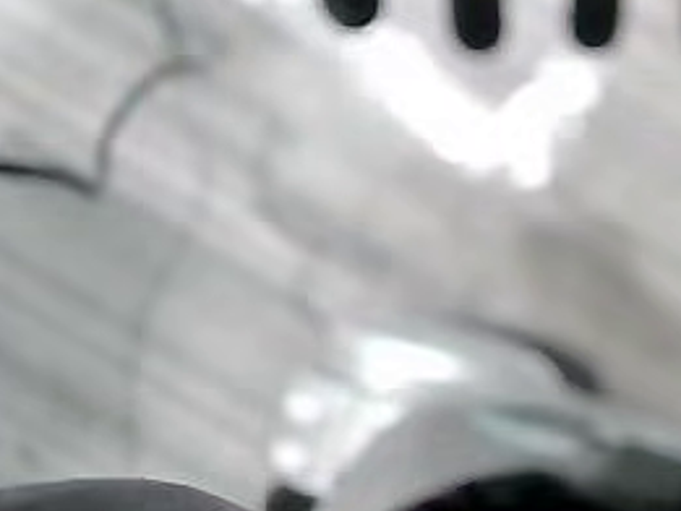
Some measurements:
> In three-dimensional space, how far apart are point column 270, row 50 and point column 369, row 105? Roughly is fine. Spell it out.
eighty-four millimetres
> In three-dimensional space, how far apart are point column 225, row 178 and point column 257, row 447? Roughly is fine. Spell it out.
one hundred eighty-nine millimetres
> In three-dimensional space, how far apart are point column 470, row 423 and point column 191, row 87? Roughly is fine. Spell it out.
four hundred fifty-one millimetres
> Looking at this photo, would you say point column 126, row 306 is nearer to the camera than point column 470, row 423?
no
